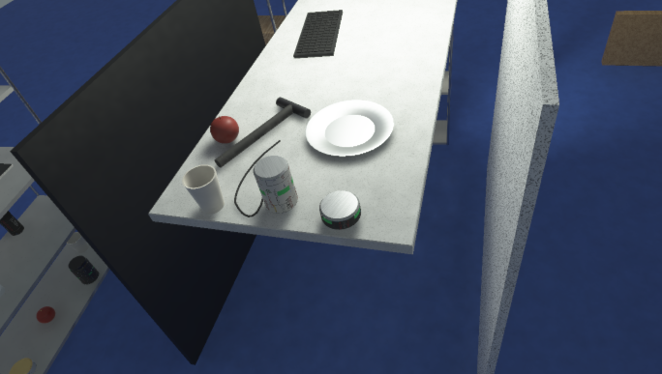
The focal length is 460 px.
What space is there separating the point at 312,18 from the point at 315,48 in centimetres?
22.5

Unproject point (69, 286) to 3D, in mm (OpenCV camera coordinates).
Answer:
(-1179, 447, 2106)

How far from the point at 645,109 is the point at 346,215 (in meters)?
2.23

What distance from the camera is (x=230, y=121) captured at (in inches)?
45.95

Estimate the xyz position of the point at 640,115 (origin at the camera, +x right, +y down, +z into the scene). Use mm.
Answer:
(1620, -376, 2352)

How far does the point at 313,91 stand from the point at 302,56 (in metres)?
0.20

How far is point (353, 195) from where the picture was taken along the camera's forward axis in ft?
3.14

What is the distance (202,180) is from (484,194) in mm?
1497

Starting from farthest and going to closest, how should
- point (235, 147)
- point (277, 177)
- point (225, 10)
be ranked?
1. point (225, 10)
2. point (235, 147)
3. point (277, 177)

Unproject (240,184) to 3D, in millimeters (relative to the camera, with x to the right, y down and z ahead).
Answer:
(-213, -7, 1080)

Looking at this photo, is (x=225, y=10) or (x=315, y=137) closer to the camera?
(x=315, y=137)

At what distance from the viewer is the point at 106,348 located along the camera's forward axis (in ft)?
6.15

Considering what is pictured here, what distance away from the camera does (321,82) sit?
4.401ft

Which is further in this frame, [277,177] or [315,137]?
[315,137]

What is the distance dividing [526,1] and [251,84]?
80.3 centimetres

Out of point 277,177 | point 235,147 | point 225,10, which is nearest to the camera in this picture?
point 277,177

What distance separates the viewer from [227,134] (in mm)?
1161

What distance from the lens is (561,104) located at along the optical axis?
2.50 metres

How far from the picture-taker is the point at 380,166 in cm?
105.7

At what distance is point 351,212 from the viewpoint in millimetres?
927

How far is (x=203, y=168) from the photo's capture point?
3.318 ft

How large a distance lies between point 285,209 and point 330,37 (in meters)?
0.74
